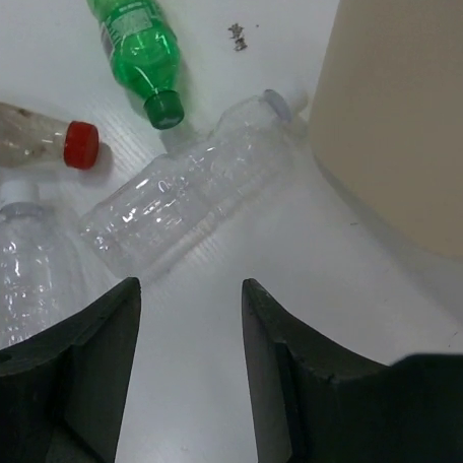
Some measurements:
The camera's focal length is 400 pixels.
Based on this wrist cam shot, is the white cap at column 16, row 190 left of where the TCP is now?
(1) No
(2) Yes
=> (2)
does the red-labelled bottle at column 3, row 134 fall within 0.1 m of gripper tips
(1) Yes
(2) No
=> (2)
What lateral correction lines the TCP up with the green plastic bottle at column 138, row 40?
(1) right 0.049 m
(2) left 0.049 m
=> (2)
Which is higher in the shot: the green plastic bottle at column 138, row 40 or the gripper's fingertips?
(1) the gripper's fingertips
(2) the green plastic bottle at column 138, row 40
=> (2)
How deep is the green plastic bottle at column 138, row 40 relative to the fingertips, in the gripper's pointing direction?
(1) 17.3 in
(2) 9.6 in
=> (2)
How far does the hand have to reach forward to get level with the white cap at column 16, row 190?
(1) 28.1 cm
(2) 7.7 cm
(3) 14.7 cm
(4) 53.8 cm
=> (3)
